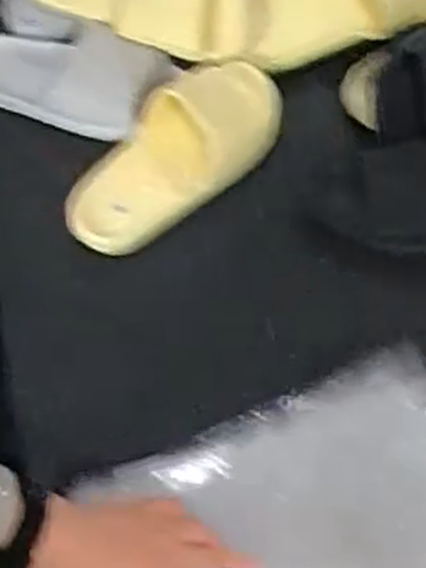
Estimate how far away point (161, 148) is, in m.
0.828
